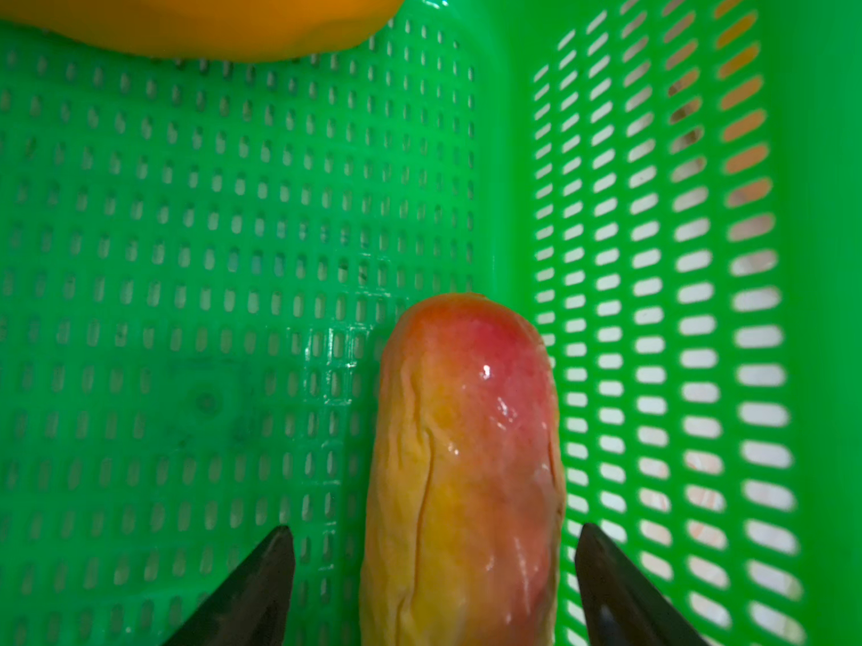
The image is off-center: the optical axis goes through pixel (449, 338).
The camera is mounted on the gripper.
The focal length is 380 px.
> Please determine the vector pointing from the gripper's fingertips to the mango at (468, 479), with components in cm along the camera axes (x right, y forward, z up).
[0.7, -0.4, 1.8]
